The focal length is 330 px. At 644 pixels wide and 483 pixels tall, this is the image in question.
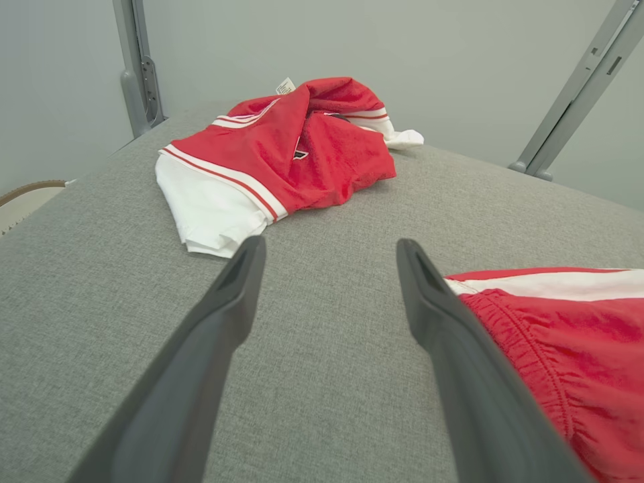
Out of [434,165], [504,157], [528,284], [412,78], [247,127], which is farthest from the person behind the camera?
[504,157]

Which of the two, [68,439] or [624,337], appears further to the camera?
[624,337]

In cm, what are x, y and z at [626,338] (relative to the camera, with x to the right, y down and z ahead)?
(20.2, 6.5, 21.1)

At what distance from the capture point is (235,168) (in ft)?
1.001

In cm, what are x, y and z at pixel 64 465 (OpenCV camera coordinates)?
(-13.3, 11.6, 16.4)

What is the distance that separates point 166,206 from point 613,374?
1.101 feet

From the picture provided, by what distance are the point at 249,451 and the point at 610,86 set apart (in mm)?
875

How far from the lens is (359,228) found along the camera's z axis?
0.963 ft

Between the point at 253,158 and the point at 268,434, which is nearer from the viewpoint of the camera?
the point at 268,434

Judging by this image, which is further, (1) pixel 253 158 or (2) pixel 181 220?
(1) pixel 253 158

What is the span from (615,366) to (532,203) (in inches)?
9.43

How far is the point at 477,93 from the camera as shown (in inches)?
27.47

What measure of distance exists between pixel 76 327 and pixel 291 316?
0.137 meters

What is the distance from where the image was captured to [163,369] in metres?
0.062

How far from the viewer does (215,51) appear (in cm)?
77.4

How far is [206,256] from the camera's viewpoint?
0.251 meters

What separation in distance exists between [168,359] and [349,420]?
159 millimetres

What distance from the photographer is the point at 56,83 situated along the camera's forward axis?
0.565 metres

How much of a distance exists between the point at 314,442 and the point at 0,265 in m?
0.257

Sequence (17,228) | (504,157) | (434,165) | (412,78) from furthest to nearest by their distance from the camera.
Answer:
(504,157), (412,78), (434,165), (17,228)

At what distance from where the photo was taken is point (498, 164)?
79.0 centimetres

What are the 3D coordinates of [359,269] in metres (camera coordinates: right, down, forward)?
(0.030, 0.022, 0.262)

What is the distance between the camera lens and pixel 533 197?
0.393 m
